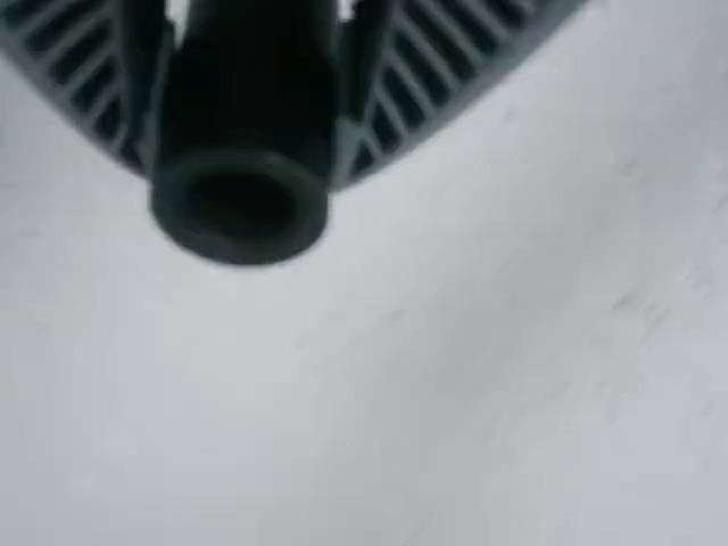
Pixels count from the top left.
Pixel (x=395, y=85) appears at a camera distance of 9.7 centimetres.
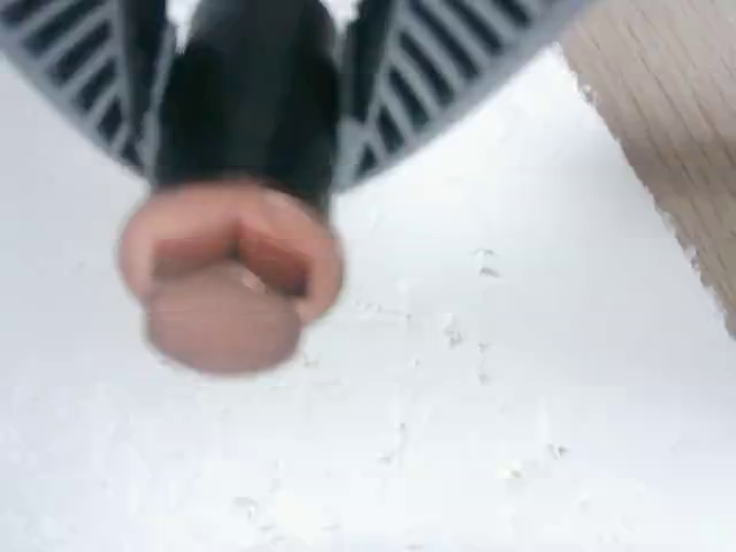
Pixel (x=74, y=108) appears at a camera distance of 10.3 centimetres.
